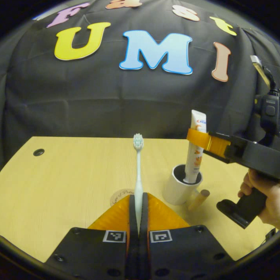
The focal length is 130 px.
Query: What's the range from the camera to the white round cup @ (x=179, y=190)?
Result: 27.9cm
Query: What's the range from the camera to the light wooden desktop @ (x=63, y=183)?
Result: 33.9cm
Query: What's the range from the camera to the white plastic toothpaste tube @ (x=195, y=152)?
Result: 23.2cm
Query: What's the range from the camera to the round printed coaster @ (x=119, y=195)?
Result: 33.2cm
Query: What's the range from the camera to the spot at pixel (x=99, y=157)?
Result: 49.8cm
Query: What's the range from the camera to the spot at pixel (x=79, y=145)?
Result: 56.0cm
